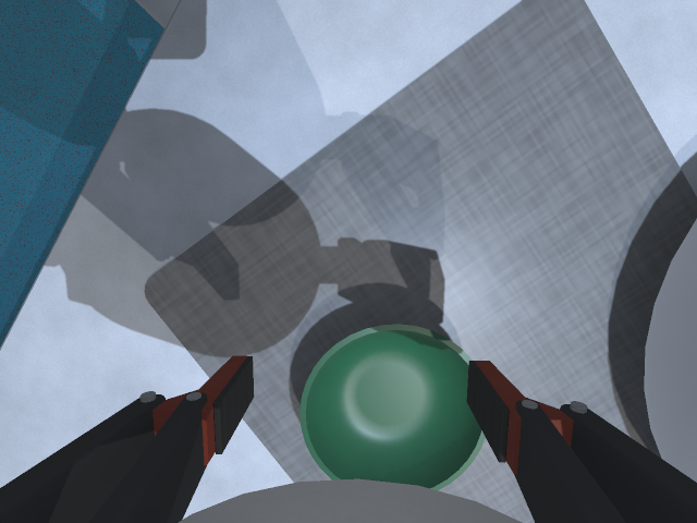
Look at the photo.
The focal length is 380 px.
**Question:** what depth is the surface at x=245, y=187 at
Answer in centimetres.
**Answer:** 20.5 centimetres

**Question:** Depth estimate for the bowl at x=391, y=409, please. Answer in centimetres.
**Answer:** 21.8 centimetres

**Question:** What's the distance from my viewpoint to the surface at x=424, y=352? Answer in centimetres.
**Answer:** 20.9 centimetres

